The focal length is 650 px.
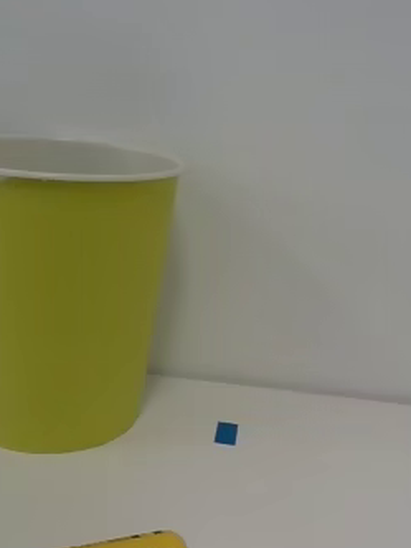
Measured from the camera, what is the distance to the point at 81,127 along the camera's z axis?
2.044 ft

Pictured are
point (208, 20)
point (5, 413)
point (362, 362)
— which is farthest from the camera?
point (362, 362)

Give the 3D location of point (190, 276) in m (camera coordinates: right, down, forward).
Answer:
(-0.015, 0.004, 0.658)

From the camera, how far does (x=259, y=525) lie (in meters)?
0.46

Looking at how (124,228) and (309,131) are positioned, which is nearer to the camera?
(124,228)

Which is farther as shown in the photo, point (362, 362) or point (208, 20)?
point (362, 362)

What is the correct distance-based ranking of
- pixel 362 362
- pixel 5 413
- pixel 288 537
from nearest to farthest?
pixel 288 537
pixel 5 413
pixel 362 362

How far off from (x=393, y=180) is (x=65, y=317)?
0.34m

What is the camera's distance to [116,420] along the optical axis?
21.44 inches

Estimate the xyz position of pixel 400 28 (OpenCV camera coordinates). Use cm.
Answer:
(16.9, -21.1, 58.3)

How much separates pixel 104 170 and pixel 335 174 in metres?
0.22

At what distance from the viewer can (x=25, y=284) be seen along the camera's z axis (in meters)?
0.46

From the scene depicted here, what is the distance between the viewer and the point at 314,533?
45.5 centimetres

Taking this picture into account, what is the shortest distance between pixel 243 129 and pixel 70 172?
0.17 meters

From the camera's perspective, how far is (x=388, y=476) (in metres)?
0.54

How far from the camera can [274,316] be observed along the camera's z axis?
664 millimetres

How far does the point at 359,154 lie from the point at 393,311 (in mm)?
161

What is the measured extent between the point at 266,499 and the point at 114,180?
10.40 inches

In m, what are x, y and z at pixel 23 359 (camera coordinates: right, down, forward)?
(-0.136, 0.064, 0.484)

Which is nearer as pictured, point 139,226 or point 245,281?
point 139,226

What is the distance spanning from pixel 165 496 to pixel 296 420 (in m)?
0.18

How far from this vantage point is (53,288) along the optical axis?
46.5 cm

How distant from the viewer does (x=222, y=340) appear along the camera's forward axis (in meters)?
0.68
